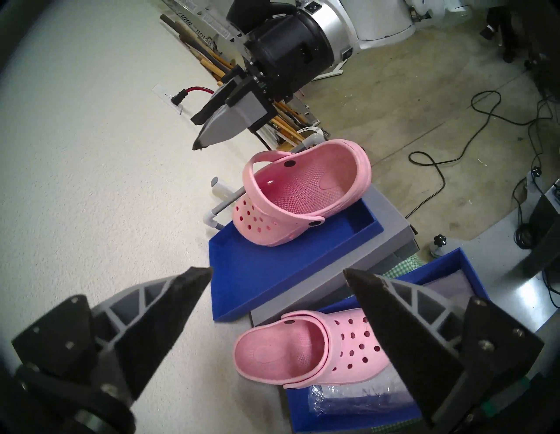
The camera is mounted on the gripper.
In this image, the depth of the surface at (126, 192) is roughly 34.1 cm.
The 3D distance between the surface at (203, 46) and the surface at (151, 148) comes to 123.8 cm.
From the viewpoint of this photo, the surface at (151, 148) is 45.1 cm away.
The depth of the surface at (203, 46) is 122.2 cm.
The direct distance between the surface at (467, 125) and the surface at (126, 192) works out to 190.0 cm.
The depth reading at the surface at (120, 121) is 40.1 cm.
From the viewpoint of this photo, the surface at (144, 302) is 7.0 cm away.
